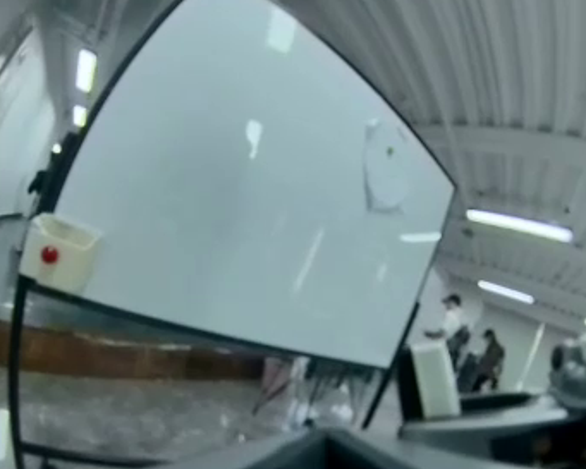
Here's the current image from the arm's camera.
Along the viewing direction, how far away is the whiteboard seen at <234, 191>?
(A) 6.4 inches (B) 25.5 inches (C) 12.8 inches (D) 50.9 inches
B
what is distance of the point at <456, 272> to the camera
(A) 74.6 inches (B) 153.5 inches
B
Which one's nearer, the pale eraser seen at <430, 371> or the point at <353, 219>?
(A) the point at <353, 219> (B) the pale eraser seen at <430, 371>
B
